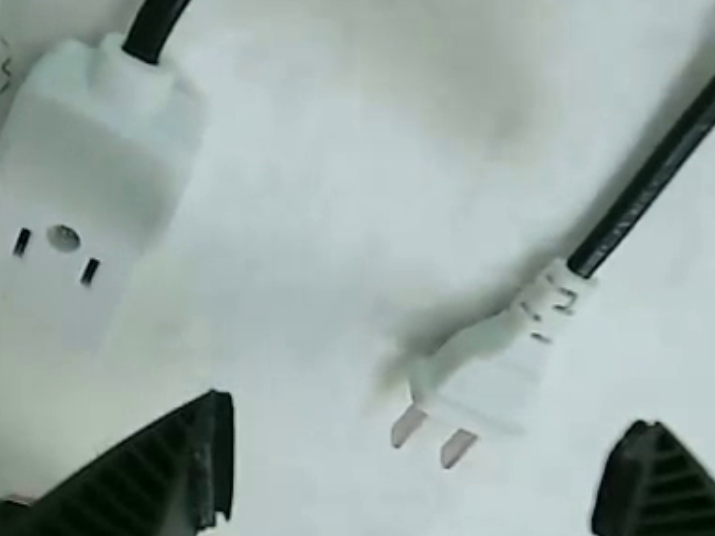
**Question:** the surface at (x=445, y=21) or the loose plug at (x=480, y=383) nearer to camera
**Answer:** The surface at (x=445, y=21).

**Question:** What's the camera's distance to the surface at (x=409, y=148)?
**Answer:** 14.0cm.

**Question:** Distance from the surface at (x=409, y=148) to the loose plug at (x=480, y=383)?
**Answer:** 4.7cm.

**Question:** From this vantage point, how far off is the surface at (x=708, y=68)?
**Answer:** 12.9cm.

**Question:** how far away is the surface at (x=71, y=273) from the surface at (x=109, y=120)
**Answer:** 3.0cm.

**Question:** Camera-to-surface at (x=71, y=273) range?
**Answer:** 13.7cm.

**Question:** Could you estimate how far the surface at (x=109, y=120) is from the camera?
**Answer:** 12.1cm.

